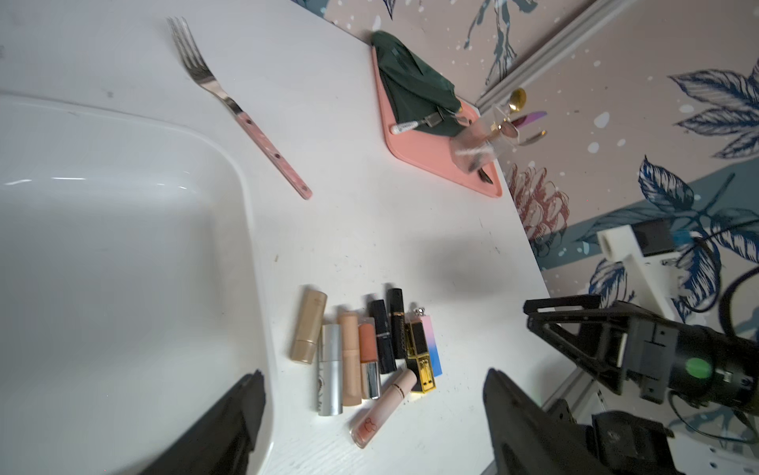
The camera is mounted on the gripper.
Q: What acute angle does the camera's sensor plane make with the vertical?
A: 45 degrees.
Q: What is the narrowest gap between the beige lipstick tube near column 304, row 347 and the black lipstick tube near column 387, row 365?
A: 0.06 metres.
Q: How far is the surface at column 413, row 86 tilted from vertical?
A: 79 degrees.
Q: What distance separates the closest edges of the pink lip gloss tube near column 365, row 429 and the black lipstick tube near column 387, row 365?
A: 0.01 metres.
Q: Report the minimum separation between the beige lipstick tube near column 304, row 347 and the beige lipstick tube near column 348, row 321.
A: 0.02 metres.
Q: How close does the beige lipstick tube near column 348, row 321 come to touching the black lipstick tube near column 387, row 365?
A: 0.03 metres.
